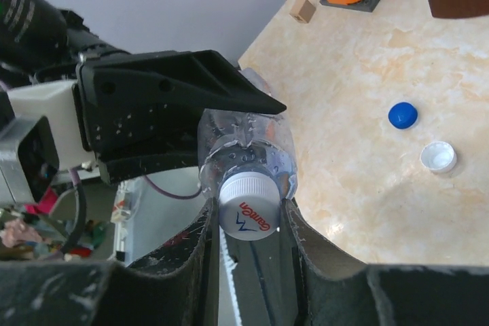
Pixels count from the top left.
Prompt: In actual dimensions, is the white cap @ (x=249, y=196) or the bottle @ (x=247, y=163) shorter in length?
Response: The white cap

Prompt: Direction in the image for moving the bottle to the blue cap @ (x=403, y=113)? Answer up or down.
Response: Up

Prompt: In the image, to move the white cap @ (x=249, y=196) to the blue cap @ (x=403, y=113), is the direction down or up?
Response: Up

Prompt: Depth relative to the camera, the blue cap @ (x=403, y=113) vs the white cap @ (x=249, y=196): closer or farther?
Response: Farther

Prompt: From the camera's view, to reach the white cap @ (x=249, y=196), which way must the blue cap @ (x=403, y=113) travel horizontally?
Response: Left

